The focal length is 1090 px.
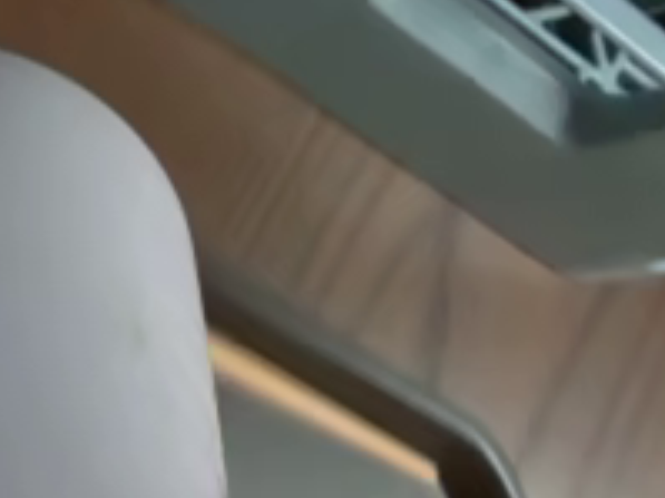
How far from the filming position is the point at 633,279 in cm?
34.3

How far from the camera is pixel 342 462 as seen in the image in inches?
11.50

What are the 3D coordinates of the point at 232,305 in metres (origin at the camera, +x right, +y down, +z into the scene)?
(-0.026, 0.014, 0.273)

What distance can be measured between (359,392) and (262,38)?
9.5 centimetres

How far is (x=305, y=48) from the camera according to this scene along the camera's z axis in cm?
26.8

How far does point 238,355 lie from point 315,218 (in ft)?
0.141

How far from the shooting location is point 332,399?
11.39 inches

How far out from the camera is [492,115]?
0.846 feet

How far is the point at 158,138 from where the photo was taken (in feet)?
0.896

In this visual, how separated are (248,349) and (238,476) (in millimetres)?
32

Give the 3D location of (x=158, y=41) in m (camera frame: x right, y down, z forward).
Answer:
(-0.045, -0.053, 0.274)

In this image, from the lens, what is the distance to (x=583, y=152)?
255 millimetres

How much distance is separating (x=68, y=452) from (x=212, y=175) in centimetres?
20.4

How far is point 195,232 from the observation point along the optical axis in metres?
0.277

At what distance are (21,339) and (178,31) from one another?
20.1cm

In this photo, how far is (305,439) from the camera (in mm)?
287

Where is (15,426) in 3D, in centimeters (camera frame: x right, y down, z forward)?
(-2.3, 1.3, 7.8)

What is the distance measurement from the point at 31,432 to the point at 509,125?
0.195 m
